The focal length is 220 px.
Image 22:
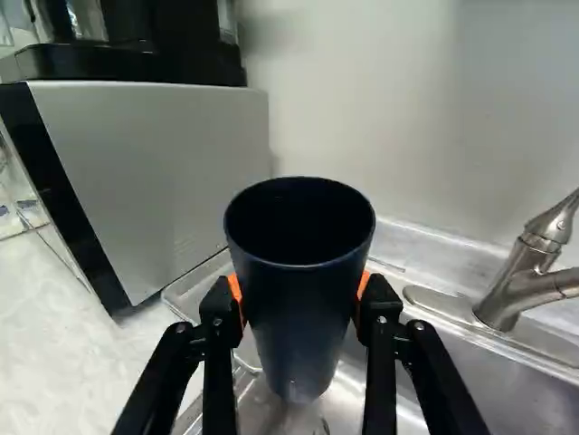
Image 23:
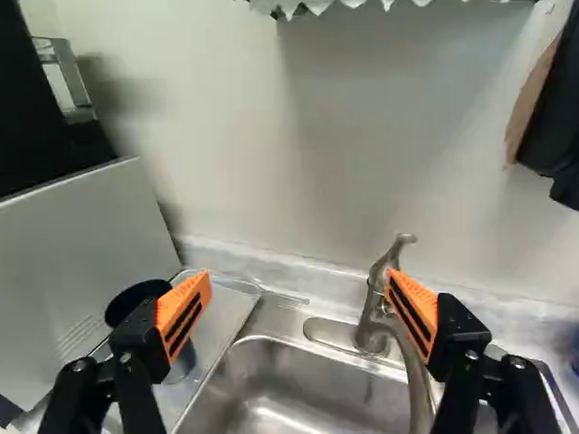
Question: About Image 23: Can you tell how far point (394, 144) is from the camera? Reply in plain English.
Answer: The photo places point (394, 144) at a depth of 33.9 centimeters.

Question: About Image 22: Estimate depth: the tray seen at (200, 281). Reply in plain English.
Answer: From the lens, the tray seen at (200, 281) is about 40.7 centimeters away.

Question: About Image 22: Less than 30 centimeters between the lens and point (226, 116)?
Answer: Nope.

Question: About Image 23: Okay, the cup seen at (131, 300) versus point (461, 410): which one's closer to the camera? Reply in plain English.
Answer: In the comparison between the cup seen at (131, 300) and point (461, 410), the closer to the camera is point (461, 410).

